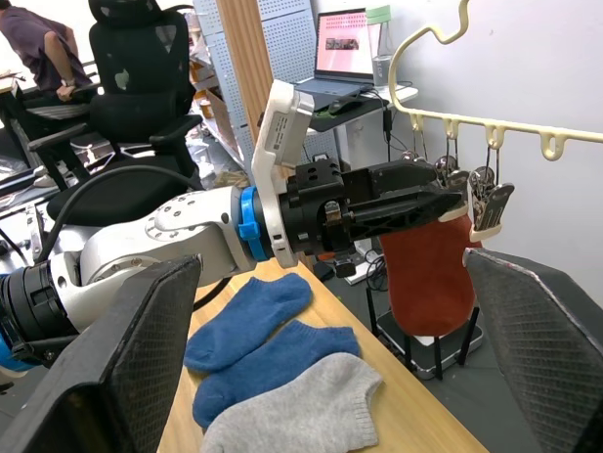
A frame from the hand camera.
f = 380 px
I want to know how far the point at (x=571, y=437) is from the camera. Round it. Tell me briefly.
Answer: That's 3 in.
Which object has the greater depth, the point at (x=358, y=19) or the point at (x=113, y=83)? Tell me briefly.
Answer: The point at (x=113, y=83) is the more distant one.
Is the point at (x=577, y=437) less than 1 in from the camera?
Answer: no
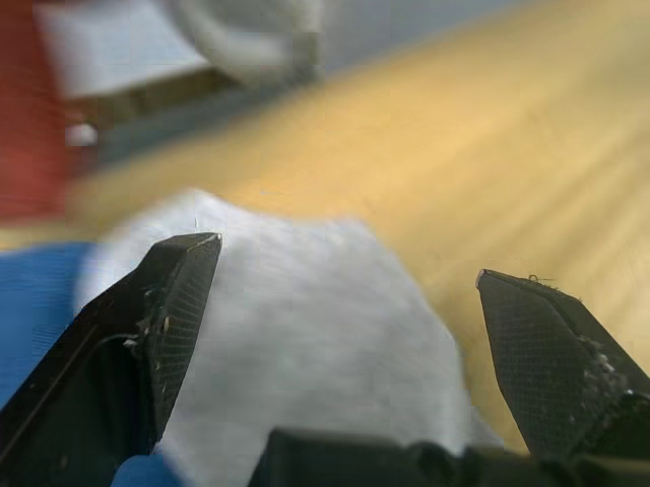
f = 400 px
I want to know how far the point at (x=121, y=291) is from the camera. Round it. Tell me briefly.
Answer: That's 3 in.
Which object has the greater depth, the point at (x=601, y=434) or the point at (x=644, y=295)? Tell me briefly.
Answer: The point at (x=644, y=295) is the more distant one.
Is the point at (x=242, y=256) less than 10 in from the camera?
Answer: yes
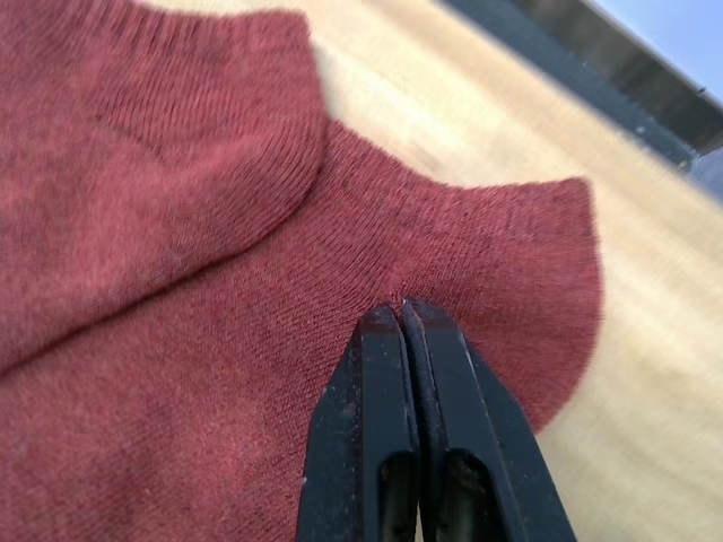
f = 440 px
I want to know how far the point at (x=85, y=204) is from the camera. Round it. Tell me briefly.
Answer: That's 4 in.
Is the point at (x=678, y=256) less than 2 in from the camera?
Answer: no
